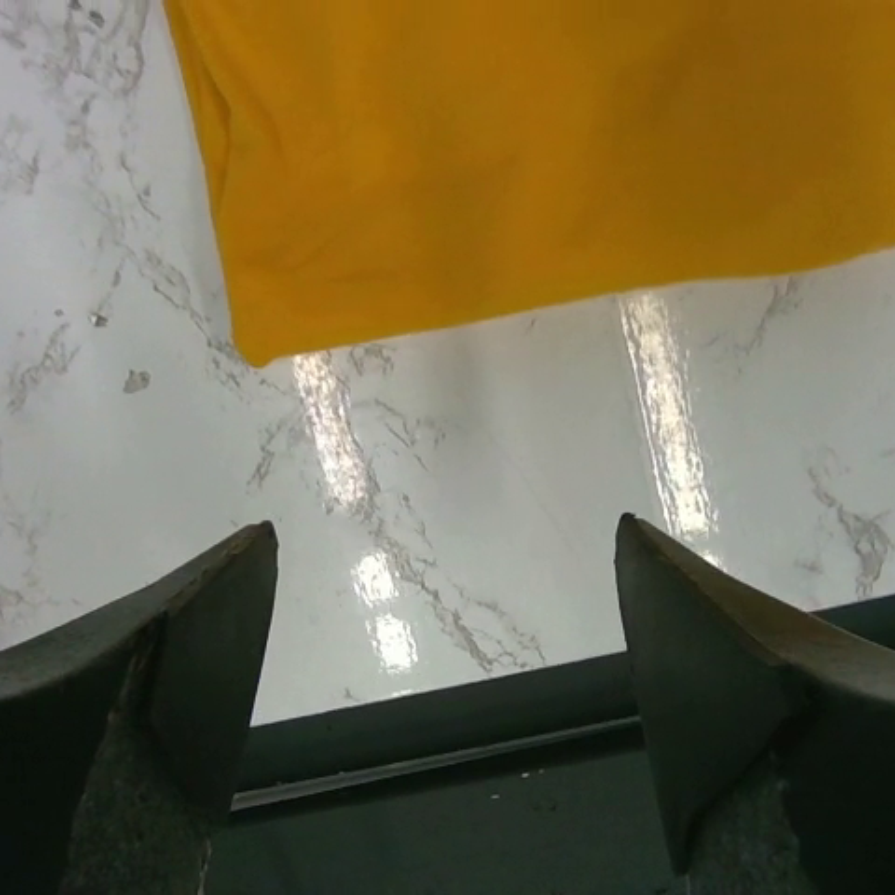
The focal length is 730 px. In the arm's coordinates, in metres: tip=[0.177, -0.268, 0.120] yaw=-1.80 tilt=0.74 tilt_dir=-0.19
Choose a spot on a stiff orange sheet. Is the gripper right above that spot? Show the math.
Stiff orange sheet: at (426, 166)
Going straight down, the gripper lands at: (457, 457)
Offset right in the picture ≈ -0.008 m
Offset up in the picture ≈ 0.092 m
Picture right, in the arm's axes = (cos(yaw), sin(yaw)) = (cos(-1.80), sin(-1.80)) = (-0.227, -0.974)
Picture up, in the arm's axes = (-sin(yaw), cos(yaw)) = (0.974, -0.227)
Move = offset right × picture right + offset up × picture up = -0.008 × (-0.227, -0.974) + 0.092 × (0.974, -0.227) = (0.091, -0.013) m
Goal = tip + move = (0.177, -0.268) + (0.091, -0.013) = (0.268, -0.281) m
Length of the move = √(0.091² + (-0.013)²) = 0.092 m
Lined up (within 0.02 m)? 0.092 ≥ 0.02, so no
